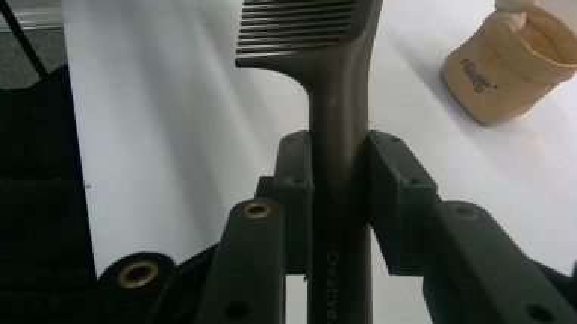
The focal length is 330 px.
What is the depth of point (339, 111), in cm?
8.8
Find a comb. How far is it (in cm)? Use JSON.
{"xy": [312, 2], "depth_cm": 9.3}
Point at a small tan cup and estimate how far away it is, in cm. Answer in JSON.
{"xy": [508, 65], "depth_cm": 24.9}
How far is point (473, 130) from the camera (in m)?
0.288
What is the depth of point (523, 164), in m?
0.279
